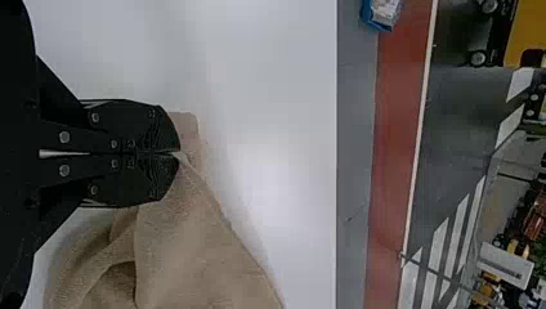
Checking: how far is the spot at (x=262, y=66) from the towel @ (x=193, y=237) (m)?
0.26 m

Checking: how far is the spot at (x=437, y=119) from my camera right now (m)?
3.09 m

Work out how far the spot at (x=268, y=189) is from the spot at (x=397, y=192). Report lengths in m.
2.69 m

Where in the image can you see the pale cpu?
I can't spot any pale cpu.

